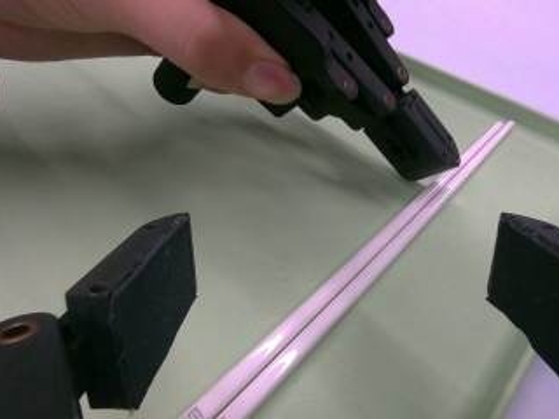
- Depth reading at the point at (91, 337)? Give it in metres.
- 0.064 m.
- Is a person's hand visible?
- Yes, at the top left.
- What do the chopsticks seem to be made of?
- They seem to be made of smooth, glossy plastic.
- Checking: how far is the white chopsticks at pixel (350, 280) from my camera right now? Give it in metres.
- 0.152 m.
- Need the camera-distance difference: the point at (516, 124) minus the point at (369, 18). Give it in metres.
- 0.053 m.
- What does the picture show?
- A hand holds a black gripper-like device over a pair of pale pinkish-white chopsticks on a green tray-like surface, with black gripper jaws at the left and right edges.
